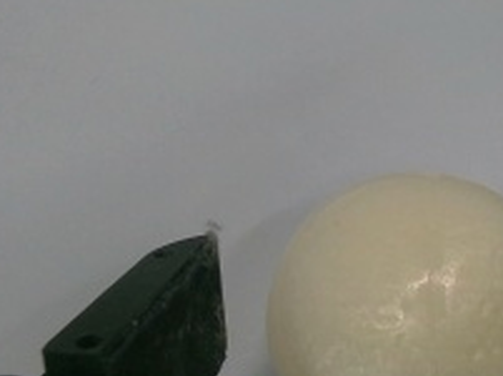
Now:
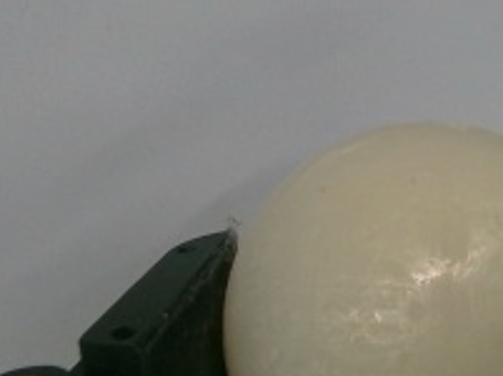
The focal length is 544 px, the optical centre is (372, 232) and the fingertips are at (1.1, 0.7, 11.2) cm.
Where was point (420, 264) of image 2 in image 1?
[409, 273]
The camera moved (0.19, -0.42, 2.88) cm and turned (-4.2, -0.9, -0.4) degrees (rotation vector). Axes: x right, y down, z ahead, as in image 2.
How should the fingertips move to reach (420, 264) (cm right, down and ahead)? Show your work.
Same point in image 1: (409, 273)
Lens distortion: small
With the camera's turn undone = (409, 273) rotated by (4.2, 0.9, 0.4) degrees = (417, 233)
Parallax in y = 233 - 264 = -31 px
Pixels from centre = 233 - 232 = 1 px
Depth = (focal length * move down - pixels from centre * move ahead) / parallax = (544 * (-0.42) - 1 * 2.88) / (-31) = (-228.48 - 2.88) / (-31) = -231.36 / (-31) = 7.5 cm
Right of the camera = (x - centre x) * depth / focal length = (420 - 372) * 7.5 / 544 = 0.7 cm
Down from the camera = (y - centre y) * depth / focal length = (264 - 232) * 7.5 / 544 = 0.4 cm
From the fingertips = (right, down, depth) - fingertips = (0.7, 0.4, 7.5) - (1.1, 0.7, 11.2) = (-0.4, -0.3, -3.7) cm
Between the fingers? maybe
